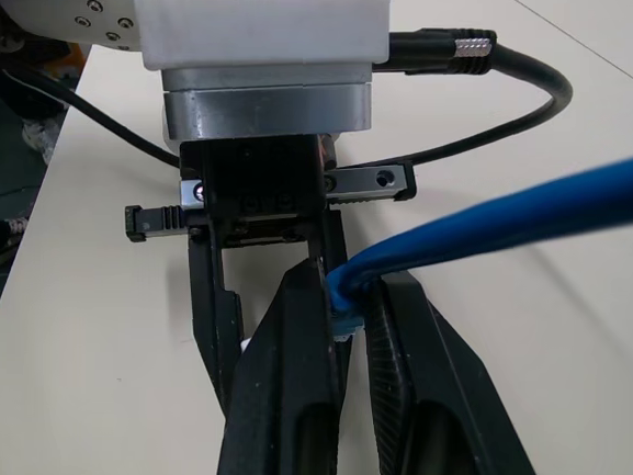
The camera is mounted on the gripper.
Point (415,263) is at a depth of seven centimetres.
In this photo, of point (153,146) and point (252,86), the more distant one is point (153,146).
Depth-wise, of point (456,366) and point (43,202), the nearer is point (456,366).
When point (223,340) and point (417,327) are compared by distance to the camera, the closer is point (417,327).
